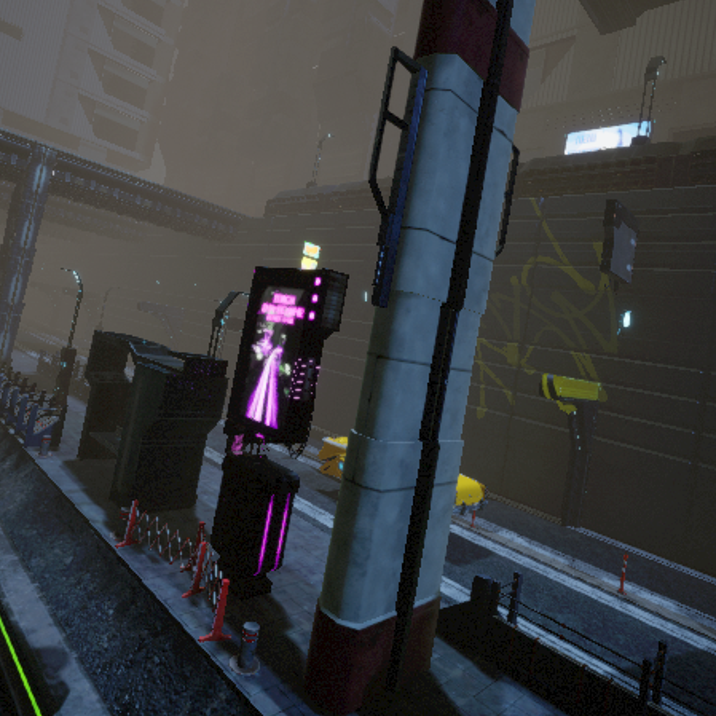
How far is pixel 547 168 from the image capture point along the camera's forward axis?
20900mm

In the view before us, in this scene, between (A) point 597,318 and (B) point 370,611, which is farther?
(A) point 597,318

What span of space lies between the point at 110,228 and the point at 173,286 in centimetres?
833

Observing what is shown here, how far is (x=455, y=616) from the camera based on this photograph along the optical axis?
9.65 metres

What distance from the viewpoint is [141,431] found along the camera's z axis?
12.0 meters

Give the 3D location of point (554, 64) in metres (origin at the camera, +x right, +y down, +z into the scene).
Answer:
(14.67, -22.13, 36.91)

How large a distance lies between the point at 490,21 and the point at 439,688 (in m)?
10.1

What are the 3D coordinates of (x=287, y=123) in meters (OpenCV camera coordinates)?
(-8.05, -26.76, 55.11)

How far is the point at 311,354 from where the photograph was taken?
30.8 ft

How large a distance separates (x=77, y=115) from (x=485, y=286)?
7069 cm

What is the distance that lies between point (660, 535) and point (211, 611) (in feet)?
47.8

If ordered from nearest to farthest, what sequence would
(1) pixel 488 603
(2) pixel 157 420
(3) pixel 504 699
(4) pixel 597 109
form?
(3) pixel 504 699, (1) pixel 488 603, (2) pixel 157 420, (4) pixel 597 109

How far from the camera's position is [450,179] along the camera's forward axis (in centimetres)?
716

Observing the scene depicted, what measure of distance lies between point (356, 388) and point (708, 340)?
1474 centimetres

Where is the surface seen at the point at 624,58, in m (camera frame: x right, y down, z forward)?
(17.80, -20.20, 33.16)

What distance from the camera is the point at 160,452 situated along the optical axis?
12305 millimetres

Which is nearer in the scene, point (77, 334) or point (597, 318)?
point (597, 318)

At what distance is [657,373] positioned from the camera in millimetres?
17335

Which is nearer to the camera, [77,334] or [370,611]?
[370,611]

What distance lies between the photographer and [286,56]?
174 ft

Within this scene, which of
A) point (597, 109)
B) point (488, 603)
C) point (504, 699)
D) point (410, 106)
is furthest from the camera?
point (597, 109)

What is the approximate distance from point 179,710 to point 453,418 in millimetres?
5675

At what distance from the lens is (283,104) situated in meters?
54.1
